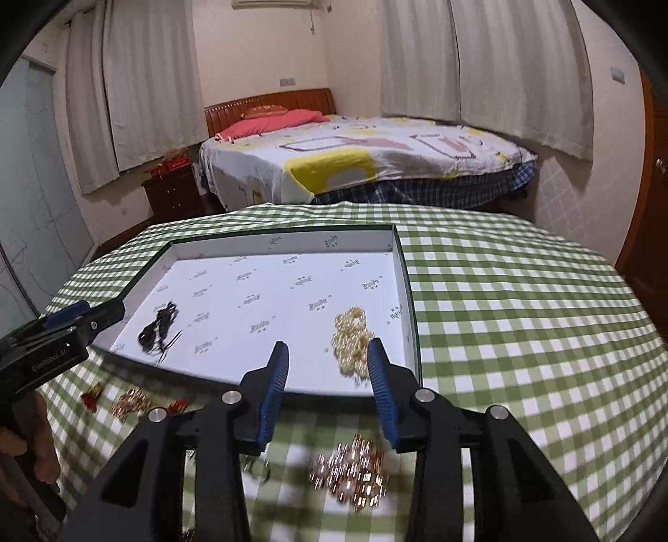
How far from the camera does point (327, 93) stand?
2.28m

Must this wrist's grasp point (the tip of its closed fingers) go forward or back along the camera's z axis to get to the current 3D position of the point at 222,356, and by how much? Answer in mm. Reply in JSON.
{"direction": "forward", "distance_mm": 82}

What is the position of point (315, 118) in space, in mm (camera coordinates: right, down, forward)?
(-101, -1471, 1901)

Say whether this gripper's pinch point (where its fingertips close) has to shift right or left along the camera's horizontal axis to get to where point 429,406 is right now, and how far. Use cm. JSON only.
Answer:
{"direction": "right", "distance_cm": 3.2}

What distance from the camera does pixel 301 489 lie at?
12.3 centimetres

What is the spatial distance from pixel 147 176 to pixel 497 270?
240.9cm

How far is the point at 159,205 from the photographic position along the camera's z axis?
69.79 inches

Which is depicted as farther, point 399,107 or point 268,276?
point 399,107

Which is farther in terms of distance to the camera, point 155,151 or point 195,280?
point 155,151

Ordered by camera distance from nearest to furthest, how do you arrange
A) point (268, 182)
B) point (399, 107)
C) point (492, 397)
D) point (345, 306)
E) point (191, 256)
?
point (492, 397), point (345, 306), point (191, 256), point (268, 182), point (399, 107)

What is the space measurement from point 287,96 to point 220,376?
2823 mm

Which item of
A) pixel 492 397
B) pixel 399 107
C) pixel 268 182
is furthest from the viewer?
pixel 399 107

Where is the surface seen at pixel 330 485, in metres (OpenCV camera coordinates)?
(0.003, 0.121, 0.120)

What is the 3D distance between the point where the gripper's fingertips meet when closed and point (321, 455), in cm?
7.6

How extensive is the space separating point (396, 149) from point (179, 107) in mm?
2197

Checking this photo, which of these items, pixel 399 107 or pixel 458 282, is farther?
pixel 399 107

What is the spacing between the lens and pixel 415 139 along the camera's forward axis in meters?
0.79

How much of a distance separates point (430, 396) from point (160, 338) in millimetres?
265

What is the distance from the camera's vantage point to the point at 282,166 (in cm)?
50.1

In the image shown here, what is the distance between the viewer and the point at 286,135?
48.36 inches

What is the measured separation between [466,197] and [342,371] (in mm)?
917

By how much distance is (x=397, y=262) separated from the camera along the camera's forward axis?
0.859 ft

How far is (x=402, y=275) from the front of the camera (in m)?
0.23

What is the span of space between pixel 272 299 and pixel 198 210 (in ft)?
7.07

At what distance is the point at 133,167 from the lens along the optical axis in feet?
5.54

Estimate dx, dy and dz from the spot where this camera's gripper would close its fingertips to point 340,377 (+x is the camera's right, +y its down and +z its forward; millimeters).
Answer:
(10, 34, 58)

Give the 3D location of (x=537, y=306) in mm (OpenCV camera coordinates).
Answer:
(234, 23, 211)
